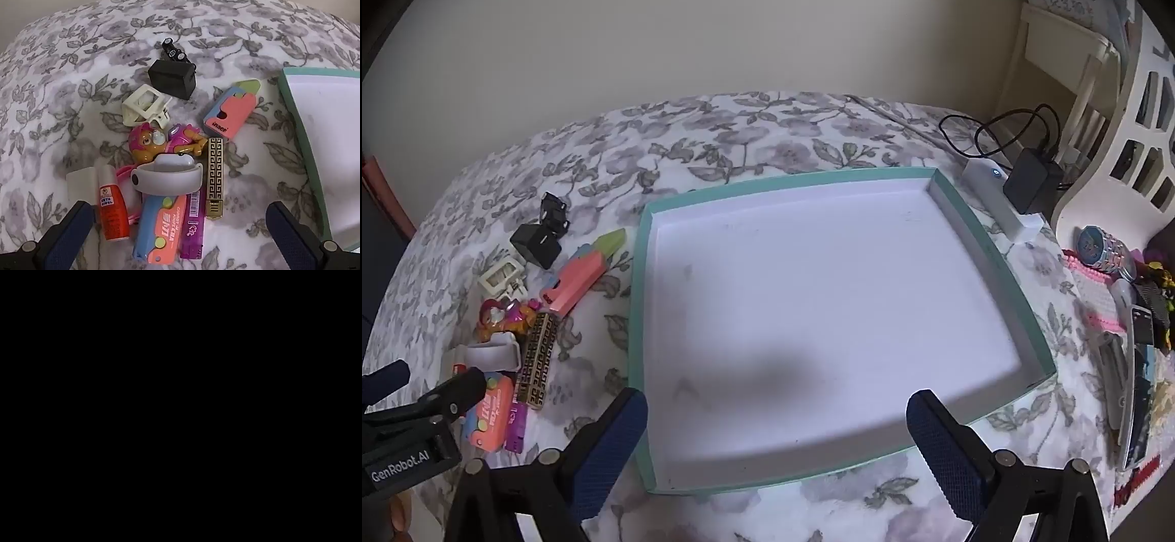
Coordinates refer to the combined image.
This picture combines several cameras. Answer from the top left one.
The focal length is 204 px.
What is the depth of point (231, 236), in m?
0.178
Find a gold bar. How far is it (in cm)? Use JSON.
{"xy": [215, 178], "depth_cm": 18.6}
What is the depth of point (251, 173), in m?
0.204
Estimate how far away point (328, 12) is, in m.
0.341
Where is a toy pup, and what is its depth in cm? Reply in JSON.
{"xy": [159, 144], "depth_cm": 20.0}
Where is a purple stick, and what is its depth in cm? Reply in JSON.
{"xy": [193, 228], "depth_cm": 17.7}
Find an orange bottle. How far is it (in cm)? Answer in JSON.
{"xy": [112, 212], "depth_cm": 16.9}
